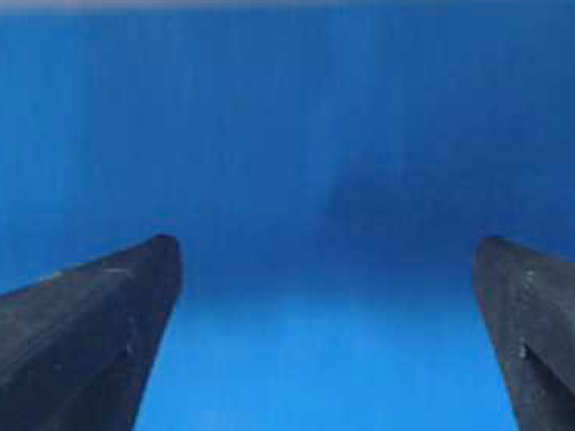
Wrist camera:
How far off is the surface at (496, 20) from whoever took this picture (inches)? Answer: 7.4
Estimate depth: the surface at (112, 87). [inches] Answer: 7.4
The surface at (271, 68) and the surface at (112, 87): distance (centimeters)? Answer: 3.0
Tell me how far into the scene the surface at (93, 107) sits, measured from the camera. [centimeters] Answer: 18.8
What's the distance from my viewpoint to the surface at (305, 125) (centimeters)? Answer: 18.9
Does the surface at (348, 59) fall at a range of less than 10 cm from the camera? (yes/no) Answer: No
